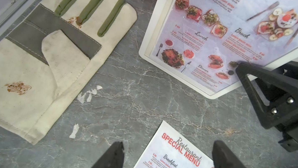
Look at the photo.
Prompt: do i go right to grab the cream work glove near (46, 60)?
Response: No.

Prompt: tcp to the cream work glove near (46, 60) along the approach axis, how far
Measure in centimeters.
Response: Approx. 14.0cm.

